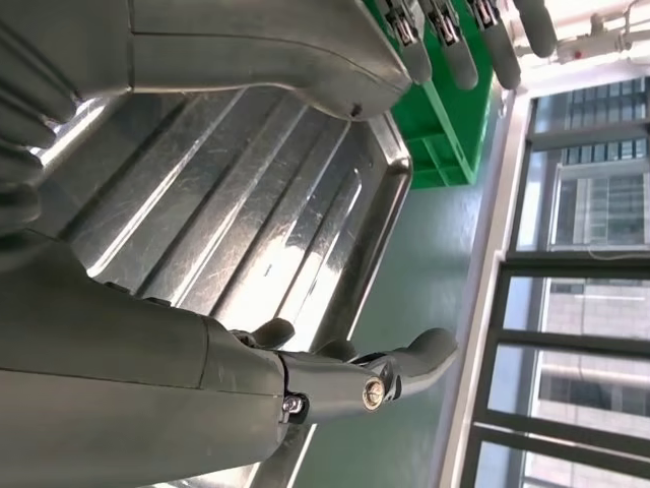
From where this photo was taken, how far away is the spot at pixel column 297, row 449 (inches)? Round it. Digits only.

11

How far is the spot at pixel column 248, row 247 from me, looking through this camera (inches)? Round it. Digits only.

11

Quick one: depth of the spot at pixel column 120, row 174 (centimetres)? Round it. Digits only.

21

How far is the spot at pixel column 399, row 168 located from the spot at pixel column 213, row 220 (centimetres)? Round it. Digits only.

21

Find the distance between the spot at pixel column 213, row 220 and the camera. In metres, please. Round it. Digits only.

0.25

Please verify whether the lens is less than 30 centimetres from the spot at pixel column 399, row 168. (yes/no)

No

